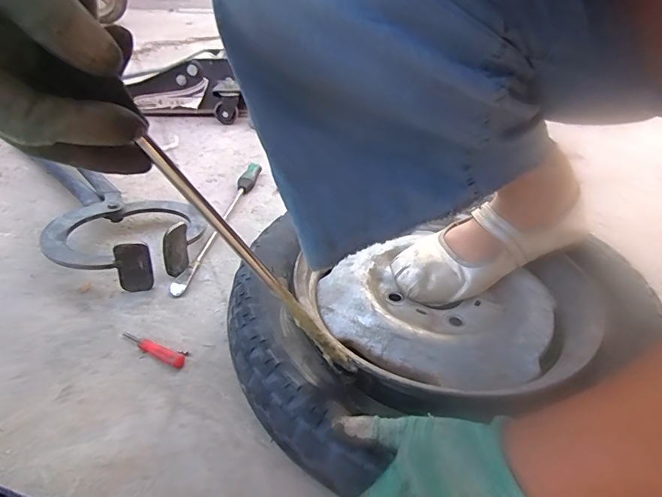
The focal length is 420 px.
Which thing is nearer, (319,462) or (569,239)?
(319,462)

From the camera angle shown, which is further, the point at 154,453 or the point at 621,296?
the point at 621,296

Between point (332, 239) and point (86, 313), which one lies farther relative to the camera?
point (86, 313)

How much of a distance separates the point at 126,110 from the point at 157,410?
12.35 inches

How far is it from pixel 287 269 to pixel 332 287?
5.5cm

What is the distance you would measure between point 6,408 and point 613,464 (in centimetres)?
49.8

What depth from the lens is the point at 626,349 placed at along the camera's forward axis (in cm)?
40.5

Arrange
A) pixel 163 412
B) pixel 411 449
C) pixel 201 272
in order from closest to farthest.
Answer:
pixel 411 449
pixel 163 412
pixel 201 272

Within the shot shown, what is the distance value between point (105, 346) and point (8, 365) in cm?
9.4

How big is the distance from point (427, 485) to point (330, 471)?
3.03 inches

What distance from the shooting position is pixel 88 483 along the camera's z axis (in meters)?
0.351

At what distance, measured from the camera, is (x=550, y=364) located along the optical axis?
1.406ft

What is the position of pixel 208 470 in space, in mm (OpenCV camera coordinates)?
(-105, 190, 360)

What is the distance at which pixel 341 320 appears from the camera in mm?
441

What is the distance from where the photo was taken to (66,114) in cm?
18.7

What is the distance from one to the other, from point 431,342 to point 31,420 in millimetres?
388

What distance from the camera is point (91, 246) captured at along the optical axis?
64.1cm

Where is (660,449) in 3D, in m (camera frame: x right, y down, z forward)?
(0.149, 0.091, 0.191)

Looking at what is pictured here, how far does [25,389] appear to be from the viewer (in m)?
0.426

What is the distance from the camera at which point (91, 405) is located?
41.3 cm

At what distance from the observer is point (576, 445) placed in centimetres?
23.4

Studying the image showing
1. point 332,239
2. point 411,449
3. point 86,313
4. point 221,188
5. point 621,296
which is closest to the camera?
point 411,449

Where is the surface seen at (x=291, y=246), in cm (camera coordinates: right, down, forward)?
(-4.7, -0.2, 50.3)
